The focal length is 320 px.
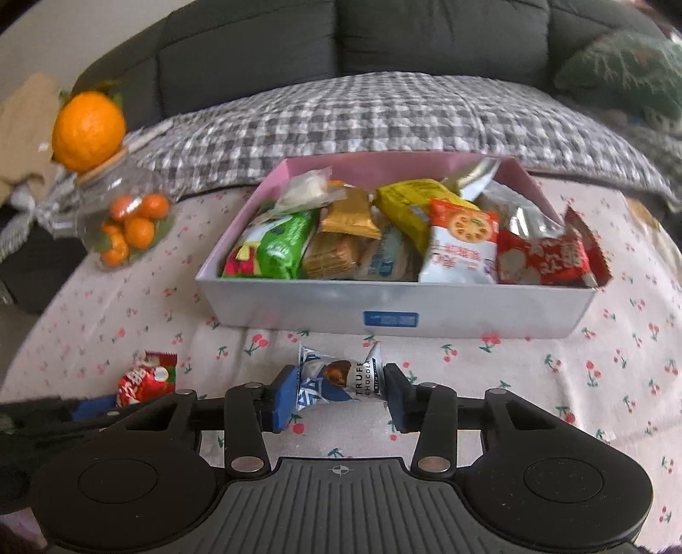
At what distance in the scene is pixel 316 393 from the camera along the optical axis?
13.4cm

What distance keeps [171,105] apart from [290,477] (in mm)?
1052

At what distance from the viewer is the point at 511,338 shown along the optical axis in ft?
0.585

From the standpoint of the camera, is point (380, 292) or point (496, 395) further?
point (380, 292)

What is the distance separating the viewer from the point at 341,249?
215mm

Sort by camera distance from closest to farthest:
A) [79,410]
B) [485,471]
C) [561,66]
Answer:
[485,471] → [79,410] → [561,66]

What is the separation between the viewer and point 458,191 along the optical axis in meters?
0.221

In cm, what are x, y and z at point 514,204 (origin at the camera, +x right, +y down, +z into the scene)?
(12.3, -6.4, 19.6)

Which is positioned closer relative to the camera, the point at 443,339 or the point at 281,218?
the point at 443,339

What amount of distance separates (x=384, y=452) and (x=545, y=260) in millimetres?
136

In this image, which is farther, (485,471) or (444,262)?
(444,262)

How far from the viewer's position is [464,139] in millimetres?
308

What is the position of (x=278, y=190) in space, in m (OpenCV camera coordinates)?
(-0.064, -0.107, 0.311)

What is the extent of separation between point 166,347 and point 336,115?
0.322 m

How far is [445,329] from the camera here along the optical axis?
0.597 feet

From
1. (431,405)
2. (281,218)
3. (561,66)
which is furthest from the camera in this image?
(561,66)

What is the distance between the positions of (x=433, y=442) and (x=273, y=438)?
0.387 ft

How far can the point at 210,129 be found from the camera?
399 millimetres

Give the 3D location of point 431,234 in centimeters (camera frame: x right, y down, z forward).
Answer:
(5.4, -3.7, 18.6)

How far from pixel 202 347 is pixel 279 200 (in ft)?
0.403

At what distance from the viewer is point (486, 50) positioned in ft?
1.780

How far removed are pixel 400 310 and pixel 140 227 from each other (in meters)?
0.312

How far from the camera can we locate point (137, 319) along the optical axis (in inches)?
9.80
